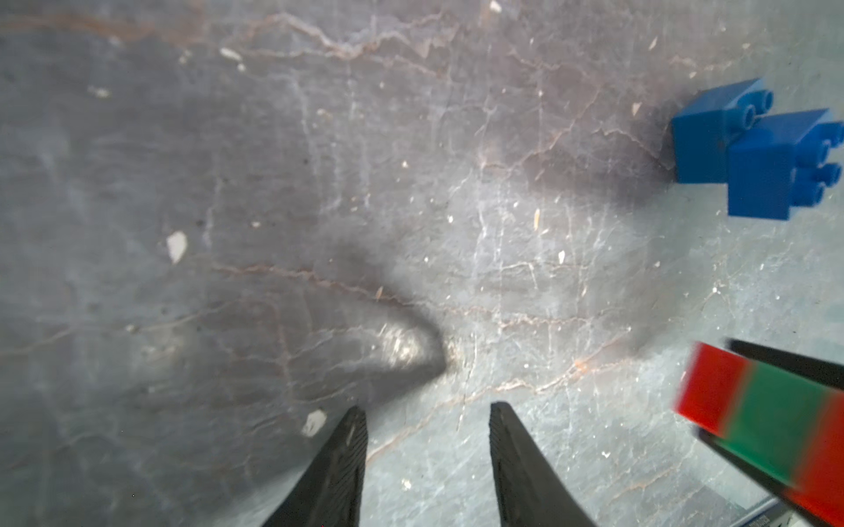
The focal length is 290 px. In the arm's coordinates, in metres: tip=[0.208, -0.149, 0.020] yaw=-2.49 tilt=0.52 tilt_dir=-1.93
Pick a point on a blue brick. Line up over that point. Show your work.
Blue brick: pixel (719, 116)
Where the gripper would land: (412, 402)
Gap right in the picture ≈ 0.130 m
Gap up in the picture ≈ 0.097 m
Picture right, in the arm's axes = (cos(yaw), sin(yaw)) = (cos(-2.49), sin(-2.49)) = (-0.795, -0.606)
Picture up, in the arm's axes = (-sin(yaw), cos(yaw)) = (0.606, -0.795)
Move = gap right × picture right + gap up × picture up = 0.130 × (-0.795, -0.606) + 0.097 × (0.606, -0.795) = (-0.045, -0.156) m
Target = tip + move = (0.208, -0.149) + (-0.045, -0.156) = (0.163, -0.305) m
Length of the move = √((-0.045)² + (-0.156)²) = 0.162 m
Lined up to begin with (within 0.02 m)? 0.162 ≥ 0.02, so no
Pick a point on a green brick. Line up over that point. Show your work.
Green brick: pixel (772, 425)
Where the gripper would land: (412, 402)
Gap right in the picture ≈ 0.117 m
Gap up in the picture ≈ -0.010 m
Picture right, in the arm's axes = (cos(yaw), sin(yaw)) = (cos(-2.49), sin(-2.49)) = (-0.795, -0.606)
Picture up, in the arm's axes = (-sin(yaw), cos(yaw)) = (0.606, -0.795)
Move = gap right × picture right + gap up × picture up = 0.117 × (-0.795, -0.606) + (-0.010) × (0.606, -0.795) = (-0.099, -0.063) m
Target = tip + move = (0.208, -0.149) + (-0.099, -0.063) = (0.109, -0.212) m
Length of the move = √((-0.099)² + (-0.063)²) = 0.117 m
Lined up to begin with (within 0.02 m)? 0.117 ≥ 0.02, so no
